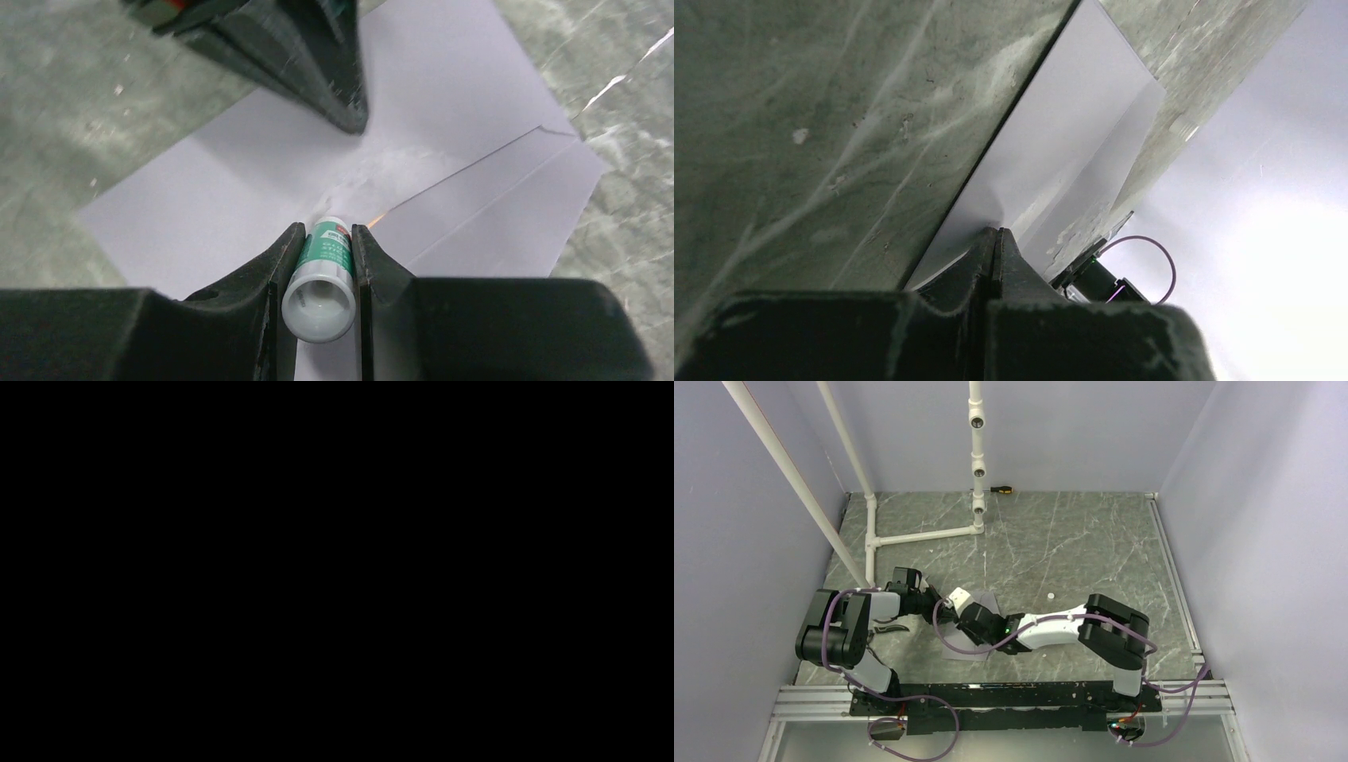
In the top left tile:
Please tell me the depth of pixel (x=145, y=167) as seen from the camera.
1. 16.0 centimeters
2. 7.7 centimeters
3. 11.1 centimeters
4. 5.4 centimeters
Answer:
1.
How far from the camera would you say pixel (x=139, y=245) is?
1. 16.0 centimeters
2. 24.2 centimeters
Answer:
1.
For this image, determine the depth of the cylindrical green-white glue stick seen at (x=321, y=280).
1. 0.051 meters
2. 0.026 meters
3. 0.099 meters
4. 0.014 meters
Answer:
3.
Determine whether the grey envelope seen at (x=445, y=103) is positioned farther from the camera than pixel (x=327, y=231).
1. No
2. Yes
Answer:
2.
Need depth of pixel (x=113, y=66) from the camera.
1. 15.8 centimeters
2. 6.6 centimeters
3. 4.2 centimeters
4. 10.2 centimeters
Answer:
1.
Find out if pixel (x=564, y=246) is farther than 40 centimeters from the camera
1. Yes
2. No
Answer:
2.
